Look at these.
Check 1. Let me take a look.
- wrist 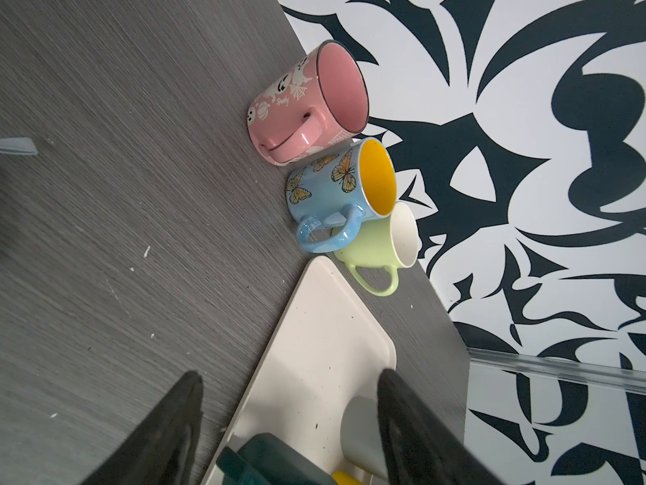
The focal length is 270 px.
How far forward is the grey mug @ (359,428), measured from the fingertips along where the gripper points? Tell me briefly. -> Roughly 0.156 m ahead of the tips.
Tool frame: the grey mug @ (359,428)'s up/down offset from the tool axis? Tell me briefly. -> Roughly 0.304 m down.
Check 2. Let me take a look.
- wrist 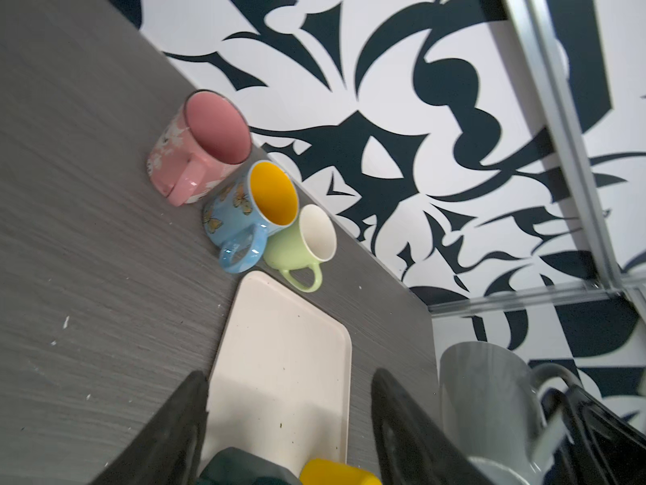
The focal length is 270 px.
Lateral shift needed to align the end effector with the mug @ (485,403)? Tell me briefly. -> About 0.165 m right, I think.
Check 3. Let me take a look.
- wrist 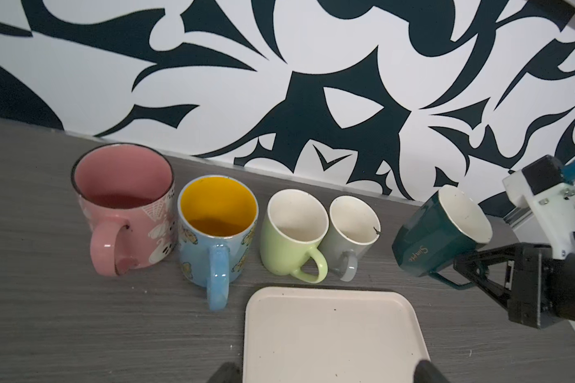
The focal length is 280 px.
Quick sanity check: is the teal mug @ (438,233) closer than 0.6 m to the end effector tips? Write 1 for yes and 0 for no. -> 1
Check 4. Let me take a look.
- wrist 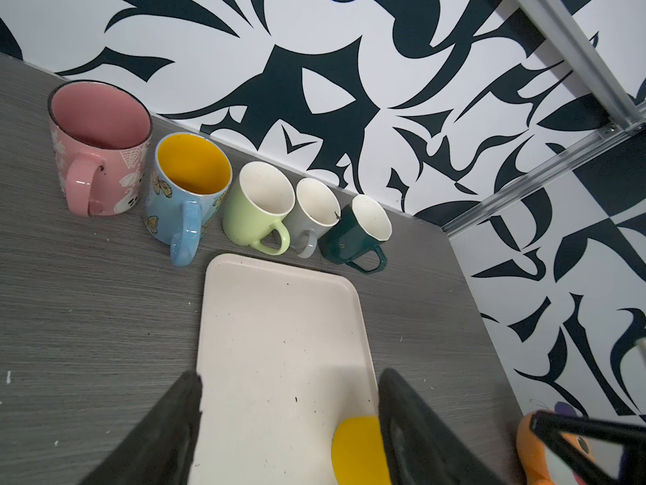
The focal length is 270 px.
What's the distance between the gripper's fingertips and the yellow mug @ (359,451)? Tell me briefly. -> About 0.293 m straight-line.
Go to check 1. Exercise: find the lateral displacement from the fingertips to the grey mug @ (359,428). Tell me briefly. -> 0.101 m right.
